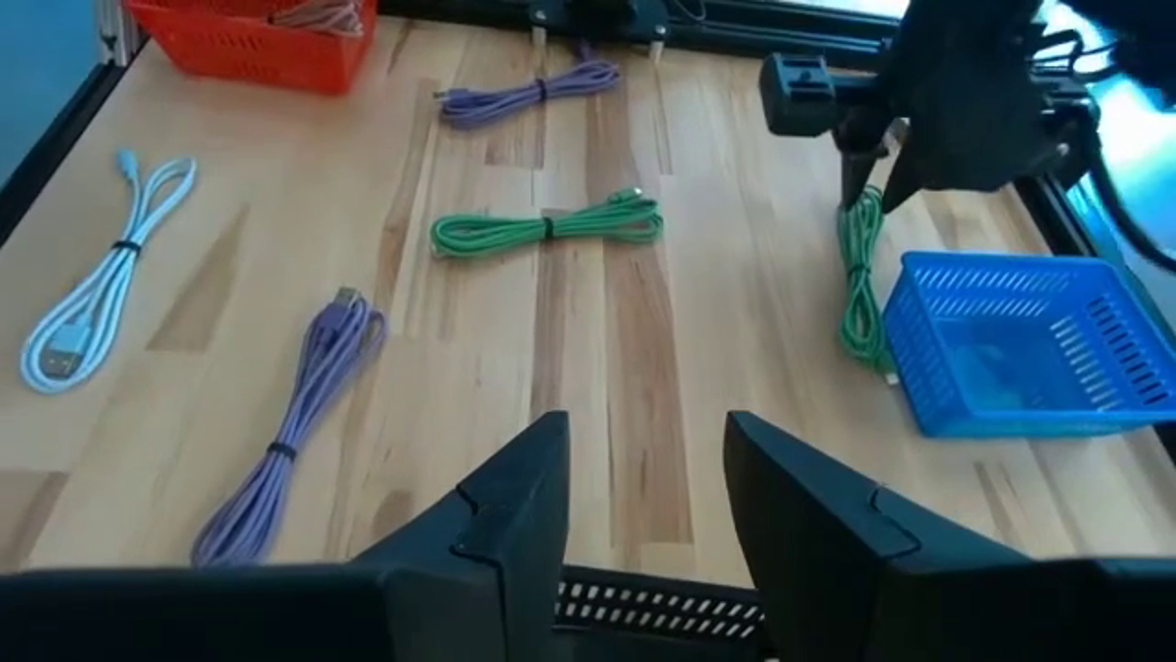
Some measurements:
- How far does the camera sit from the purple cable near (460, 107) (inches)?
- Roughly 18.2 in.
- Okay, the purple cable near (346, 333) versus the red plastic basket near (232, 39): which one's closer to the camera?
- The purple cable.
